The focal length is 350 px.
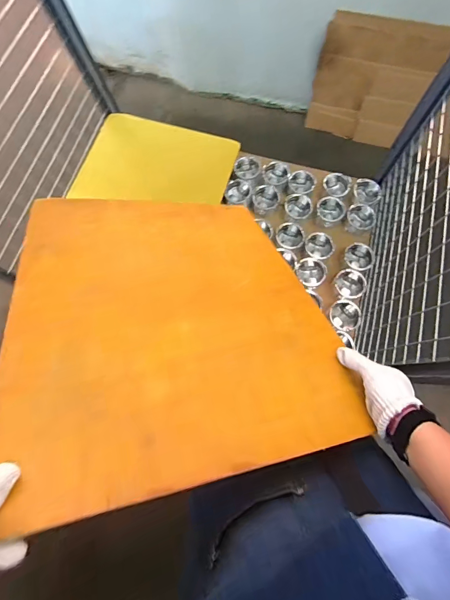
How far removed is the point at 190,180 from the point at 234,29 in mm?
623

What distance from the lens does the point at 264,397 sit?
51.9 cm

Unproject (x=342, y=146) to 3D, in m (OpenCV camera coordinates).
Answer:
(0.527, -0.697, 1.461)

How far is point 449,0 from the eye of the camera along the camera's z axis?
32.90 inches

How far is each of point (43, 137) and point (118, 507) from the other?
0.98 metres

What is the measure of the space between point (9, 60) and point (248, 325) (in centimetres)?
85.6

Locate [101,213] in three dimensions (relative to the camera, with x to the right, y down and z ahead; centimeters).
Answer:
(-27.2, -19.8, 77.1)

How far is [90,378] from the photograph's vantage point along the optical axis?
487mm

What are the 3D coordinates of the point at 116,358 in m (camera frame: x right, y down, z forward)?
(-0.148, 0.074, 0.516)

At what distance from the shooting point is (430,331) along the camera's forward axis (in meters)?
0.63

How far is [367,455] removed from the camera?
513 millimetres

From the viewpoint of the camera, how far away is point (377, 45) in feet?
3.54

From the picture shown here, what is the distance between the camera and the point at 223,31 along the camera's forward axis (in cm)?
125.1

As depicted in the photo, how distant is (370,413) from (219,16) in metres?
1.44

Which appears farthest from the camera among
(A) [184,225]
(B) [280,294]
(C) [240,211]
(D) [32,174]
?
(D) [32,174]

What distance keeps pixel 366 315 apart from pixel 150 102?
53.88 inches

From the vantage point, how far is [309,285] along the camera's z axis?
107.6cm

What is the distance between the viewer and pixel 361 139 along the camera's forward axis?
1399 millimetres

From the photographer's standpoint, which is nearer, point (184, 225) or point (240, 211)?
point (184, 225)

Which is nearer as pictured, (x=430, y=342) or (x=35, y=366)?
(x=35, y=366)

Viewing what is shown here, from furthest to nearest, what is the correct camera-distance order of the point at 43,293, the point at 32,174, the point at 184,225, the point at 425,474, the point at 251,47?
the point at 251,47 → the point at 32,174 → the point at 184,225 → the point at 43,293 → the point at 425,474

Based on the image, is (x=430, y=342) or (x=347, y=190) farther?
(x=347, y=190)

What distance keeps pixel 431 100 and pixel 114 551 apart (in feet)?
5.28
